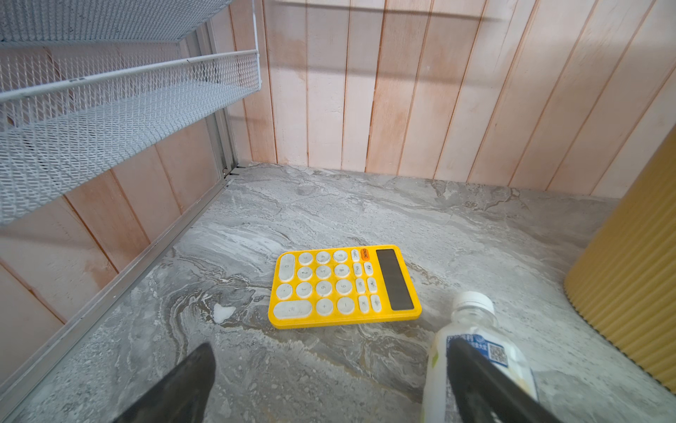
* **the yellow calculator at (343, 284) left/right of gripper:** right
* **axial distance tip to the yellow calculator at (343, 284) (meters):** 0.116
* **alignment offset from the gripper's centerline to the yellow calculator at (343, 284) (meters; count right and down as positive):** [0.011, 0.072]
